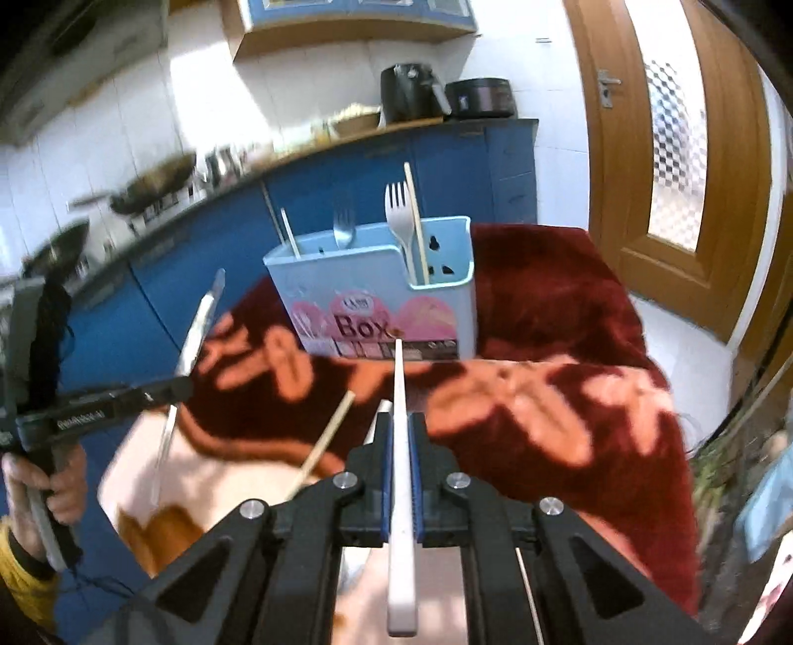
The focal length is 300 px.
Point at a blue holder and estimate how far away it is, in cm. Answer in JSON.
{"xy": [351, 301], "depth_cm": 25.4}
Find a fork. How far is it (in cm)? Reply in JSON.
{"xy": [397, 207], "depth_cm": 25.4}
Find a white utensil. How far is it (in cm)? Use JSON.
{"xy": [409, 175], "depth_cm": 24.2}
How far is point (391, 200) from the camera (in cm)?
25.6
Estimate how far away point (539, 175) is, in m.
1.220
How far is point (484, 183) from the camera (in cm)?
104.7
